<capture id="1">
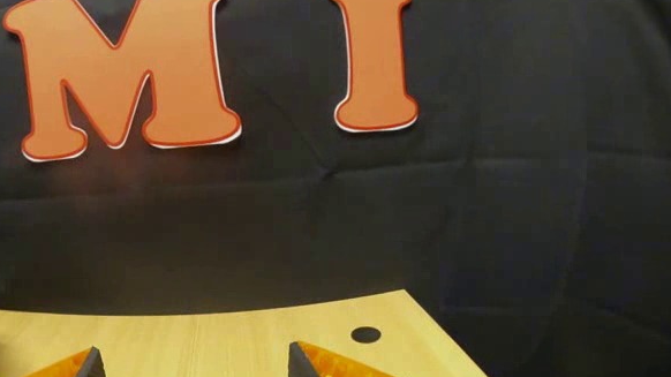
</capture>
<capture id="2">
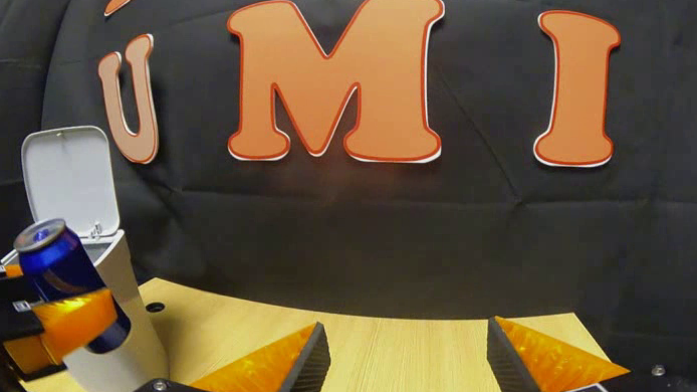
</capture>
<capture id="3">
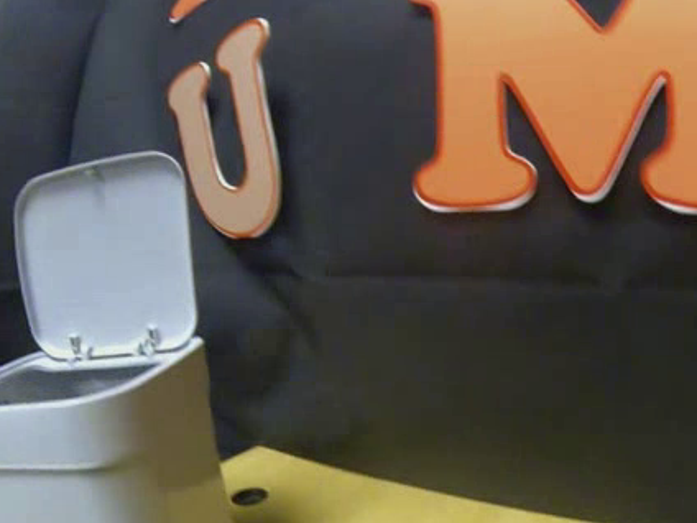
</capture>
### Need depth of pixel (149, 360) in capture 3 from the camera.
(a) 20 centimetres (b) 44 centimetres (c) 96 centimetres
b

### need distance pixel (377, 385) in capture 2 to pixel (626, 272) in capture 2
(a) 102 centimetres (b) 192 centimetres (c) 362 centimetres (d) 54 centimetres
d

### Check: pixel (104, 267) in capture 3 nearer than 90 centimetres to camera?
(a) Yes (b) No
a

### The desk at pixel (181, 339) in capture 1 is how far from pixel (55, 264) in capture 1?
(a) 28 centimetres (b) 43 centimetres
a

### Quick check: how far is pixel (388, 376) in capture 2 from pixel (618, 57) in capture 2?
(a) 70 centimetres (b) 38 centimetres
a

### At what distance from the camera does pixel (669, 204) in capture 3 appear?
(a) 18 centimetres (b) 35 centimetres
b

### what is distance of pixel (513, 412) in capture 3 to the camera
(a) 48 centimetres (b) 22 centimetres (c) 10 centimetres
a

